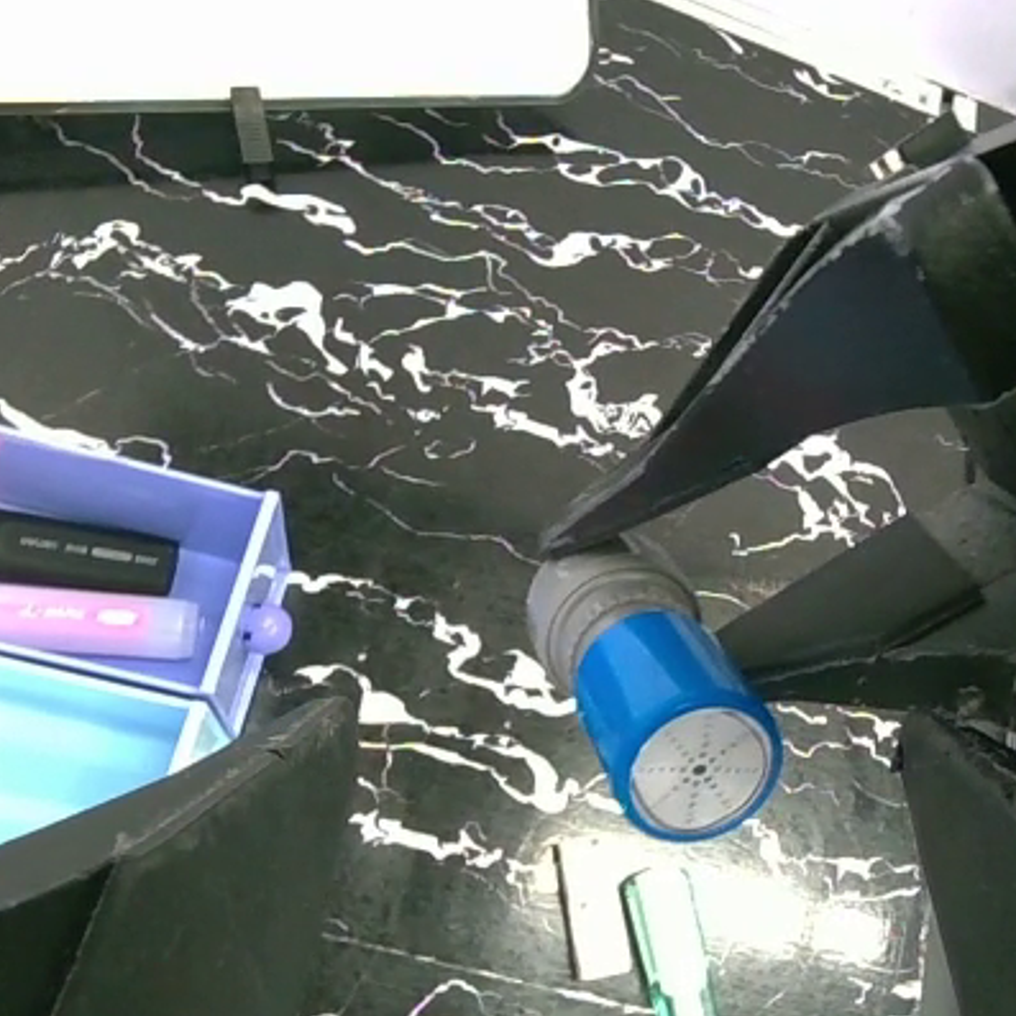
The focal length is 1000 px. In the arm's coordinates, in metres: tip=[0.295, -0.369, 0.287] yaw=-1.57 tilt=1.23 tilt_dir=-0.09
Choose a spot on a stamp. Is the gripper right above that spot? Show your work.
Stamp: pixel (679, 722)
Where the gripper would land: (630, 732)
Error right in the image: about 0.006 m
Error up in the image: about 0.001 m
Image right, in the arm's axes = (cos(yaw), sin(yaw)) = (cos(-1.57), sin(-1.57)) = (0.001, -1.000)
Image up, in the arm's axes = (-sin(yaw), cos(yaw)) = (1.000, 0.001)
Move = error right * image right + error up * image up = 0.006 * (0.001, -1.000) + 0.001 * (1.000, 0.001) = (0.001, -0.006) m
Target = tip + move = (0.295, -0.369) + (0.001, -0.006) = (0.296, -0.375) m
Length of the move = sqrt(0.001^2 + (-0.006)^2) = 0.006 m
Lined up (within 0.02 m)? 0.006 < 0.02, so yes
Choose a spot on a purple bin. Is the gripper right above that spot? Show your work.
Purple bin: pixel (244, 623)
Where the gripper would land: (630, 732)
Error right in the image: about -0.088 m
Error up in the image: about 0.077 m
Image right, in the arm's axes = (cos(yaw), sin(yaw)) = (cos(-1.57), sin(-1.57)) = (0.001, -1.000)
Image up, in the arm's axes = (-sin(yaw), cos(yaw)) = (1.000, 0.001)
Move = error right * image right + error up * image up = -0.088 * (0.001, -1.000) + 0.077 * (1.000, 0.001) = (0.077, 0.088) m
Target = tip + move = (0.295, -0.369) + (0.077, 0.088) = (0.372, -0.281) m
Length of the move = sqrt(0.077^2 + 0.088^2) = 0.117 m
Lined up (within 0.02 m)? 0.117 >= 0.02, so no
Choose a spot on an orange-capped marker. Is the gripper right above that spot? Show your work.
Orange-capped marker: pixel (14, 541)
Where the gripper would land: (630, 732)
Error right in the image: about -0.179 m
Error up in the image: about 0.112 m
Image right, in the arm's axes = (cos(yaw), sin(yaw)) = (cos(-1.57), sin(-1.57)) = (0.001, -1.000)
Image up, in the arm's axes = (-sin(yaw), cos(yaw)) = (1.000, 0.001)
Move = error right * image right + error up * image up = -0.179 * (0.001, -1.000) + 0.112 * (1.000, 0.001) = (0.112, 0.179) m
Target = tip + move = (0.295, -0.369) + (0.112, 0.179) = (0.407, -0.190) m
Length of the move = sqrt(0.112^2 + 0.179^2) = 0.211 m
Lined up (within 0.02 m)? 0.211 >= 0.02, so no
